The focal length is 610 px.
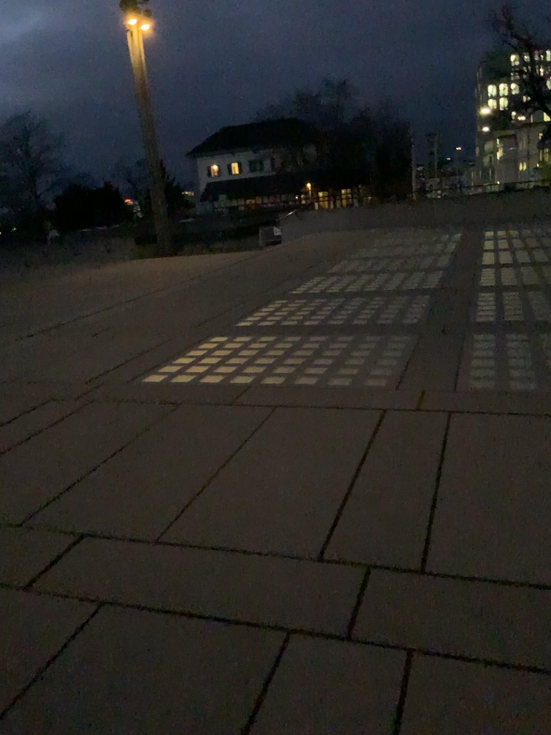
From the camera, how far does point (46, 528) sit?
114 inches

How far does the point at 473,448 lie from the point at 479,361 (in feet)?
5.23

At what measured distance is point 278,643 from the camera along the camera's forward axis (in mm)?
2006

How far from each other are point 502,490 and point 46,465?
8.29ft

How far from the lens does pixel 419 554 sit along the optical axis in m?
2.38

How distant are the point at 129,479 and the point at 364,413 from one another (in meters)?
1.53

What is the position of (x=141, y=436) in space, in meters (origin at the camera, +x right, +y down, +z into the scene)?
(-0.85, 0.49, 3.90)

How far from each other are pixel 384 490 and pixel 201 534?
0.89 m

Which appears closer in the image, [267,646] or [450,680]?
[450,680]

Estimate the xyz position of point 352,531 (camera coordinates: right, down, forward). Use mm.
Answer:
(334, 728, 2592)

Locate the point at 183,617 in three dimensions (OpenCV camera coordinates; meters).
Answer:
(-0.32, 0.92, 2.18)

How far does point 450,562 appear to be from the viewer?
231 centimetres

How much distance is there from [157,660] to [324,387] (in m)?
2.74

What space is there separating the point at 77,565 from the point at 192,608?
0.63 m

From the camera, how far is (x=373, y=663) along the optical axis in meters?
1.87

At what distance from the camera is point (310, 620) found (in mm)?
2094

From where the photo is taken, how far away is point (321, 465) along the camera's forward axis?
3.27 metres

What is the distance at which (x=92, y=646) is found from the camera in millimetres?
2086

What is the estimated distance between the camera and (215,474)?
329 centimetres
